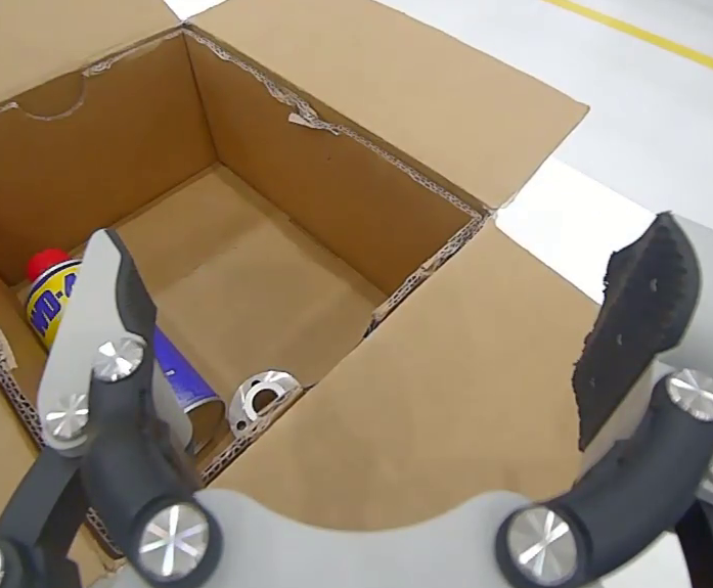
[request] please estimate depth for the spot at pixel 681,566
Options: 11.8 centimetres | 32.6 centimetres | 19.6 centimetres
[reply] 32.6 centimetres
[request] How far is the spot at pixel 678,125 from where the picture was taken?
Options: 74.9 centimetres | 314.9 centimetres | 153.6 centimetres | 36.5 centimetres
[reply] 153.6 centimetres
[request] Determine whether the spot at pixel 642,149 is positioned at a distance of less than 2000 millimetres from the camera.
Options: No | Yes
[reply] Yes
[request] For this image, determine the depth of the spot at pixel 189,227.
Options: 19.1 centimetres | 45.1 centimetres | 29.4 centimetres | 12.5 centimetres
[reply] 45.1 centimetres
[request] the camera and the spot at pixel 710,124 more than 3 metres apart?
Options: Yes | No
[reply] No
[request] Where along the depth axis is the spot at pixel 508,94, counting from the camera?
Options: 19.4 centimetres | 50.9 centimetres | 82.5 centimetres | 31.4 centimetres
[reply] 31.4 centimetres
